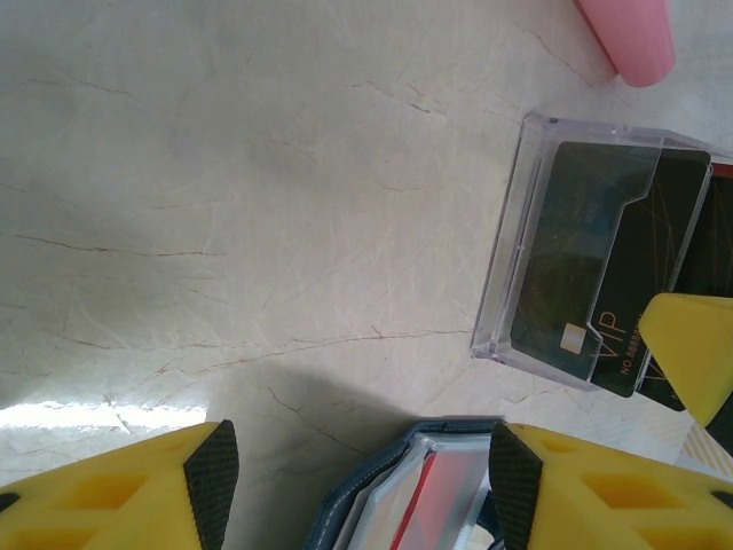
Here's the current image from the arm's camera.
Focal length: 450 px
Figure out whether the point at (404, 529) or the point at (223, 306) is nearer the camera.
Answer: The point at (223, 306).
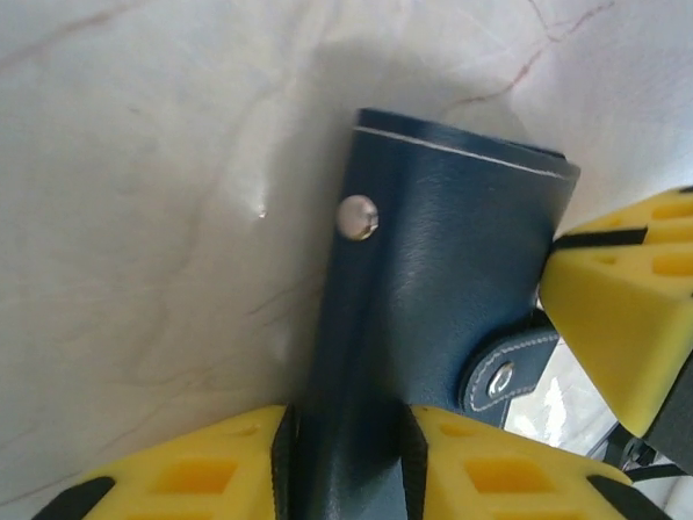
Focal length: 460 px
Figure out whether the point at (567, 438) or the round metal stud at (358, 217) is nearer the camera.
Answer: The round metal stud at (358, 217).
